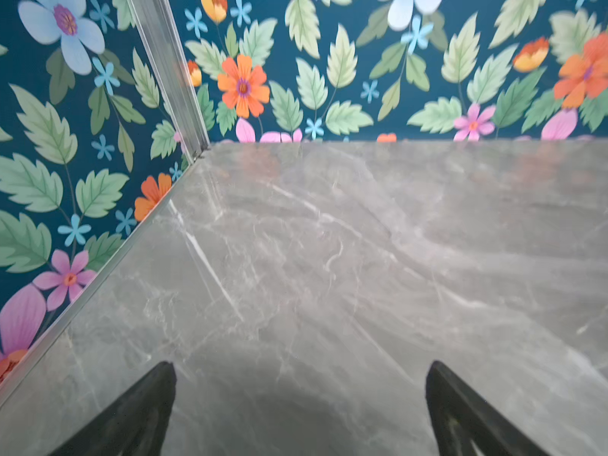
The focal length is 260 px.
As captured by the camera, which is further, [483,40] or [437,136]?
[437,136]

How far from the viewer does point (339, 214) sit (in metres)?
0.290

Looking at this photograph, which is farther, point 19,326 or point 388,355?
point 19,326

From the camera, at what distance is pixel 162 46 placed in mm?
377

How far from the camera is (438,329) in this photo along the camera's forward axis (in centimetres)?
18.5

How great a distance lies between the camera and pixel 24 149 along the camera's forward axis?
0.774ft

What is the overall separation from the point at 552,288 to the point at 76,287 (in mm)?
455

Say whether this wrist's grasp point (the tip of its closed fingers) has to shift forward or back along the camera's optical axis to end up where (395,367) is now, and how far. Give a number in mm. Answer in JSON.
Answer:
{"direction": "forward", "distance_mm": 76}

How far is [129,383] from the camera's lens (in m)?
0.178

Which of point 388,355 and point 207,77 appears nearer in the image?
point 388,355

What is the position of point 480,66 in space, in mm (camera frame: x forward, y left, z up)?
(363, -254, 217)

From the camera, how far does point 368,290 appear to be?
214 mm

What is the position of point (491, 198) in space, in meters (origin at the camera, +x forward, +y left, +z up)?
(0.286, -0.213, 0.031)

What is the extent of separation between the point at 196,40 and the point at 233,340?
0.412 m

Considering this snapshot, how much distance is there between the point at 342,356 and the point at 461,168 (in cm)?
29.0

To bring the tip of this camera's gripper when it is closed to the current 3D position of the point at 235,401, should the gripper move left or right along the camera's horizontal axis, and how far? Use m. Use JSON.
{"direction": "left", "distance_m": 0.044}

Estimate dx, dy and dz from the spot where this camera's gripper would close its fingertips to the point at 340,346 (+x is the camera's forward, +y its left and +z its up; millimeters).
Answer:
(89, -26, -29)

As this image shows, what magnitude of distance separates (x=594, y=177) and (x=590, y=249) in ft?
0.459

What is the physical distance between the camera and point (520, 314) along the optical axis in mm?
187

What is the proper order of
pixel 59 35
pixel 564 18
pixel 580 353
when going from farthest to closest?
pixel 564 18
pixel 59 35
pixel 580 353

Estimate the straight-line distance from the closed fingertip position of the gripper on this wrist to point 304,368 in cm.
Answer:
9.0

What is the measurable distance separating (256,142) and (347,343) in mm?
369

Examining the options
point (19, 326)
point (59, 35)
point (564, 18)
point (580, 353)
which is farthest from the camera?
point (564, 18)

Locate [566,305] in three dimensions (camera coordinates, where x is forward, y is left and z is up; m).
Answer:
(0.190, -0.198, -0.055)

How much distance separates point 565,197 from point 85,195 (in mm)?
536

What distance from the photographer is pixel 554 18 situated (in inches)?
12.68

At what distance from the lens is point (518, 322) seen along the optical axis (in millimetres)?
184
